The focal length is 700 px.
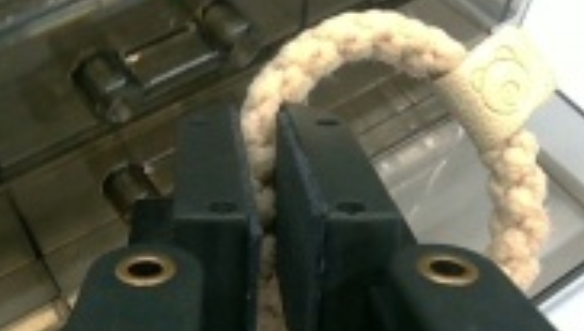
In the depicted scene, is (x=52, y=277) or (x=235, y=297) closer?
(x=235, y=297)

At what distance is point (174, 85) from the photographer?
132 mm

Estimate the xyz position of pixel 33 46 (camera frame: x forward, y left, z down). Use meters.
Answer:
(0.115, 0.044, -0.020)

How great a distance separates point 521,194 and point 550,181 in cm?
12.8

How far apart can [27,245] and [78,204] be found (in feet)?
0.05

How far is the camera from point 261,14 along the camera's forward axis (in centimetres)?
14.4

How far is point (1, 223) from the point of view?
0.456 feet

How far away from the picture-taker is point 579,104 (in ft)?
0.83

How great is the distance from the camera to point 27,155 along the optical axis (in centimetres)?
13.0

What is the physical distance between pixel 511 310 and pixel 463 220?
14.7cm

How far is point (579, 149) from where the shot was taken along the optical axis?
0.24 metres

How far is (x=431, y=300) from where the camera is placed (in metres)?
0.07

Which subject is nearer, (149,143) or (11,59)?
(11,59)

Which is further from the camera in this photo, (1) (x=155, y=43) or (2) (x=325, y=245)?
(1) (x=155, y=43)

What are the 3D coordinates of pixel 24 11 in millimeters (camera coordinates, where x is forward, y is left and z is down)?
(111, 44, -25)

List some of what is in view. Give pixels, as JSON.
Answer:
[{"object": "ring", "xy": [498, 126]}]

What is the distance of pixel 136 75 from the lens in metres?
0.12

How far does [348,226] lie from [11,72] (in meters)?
0.07
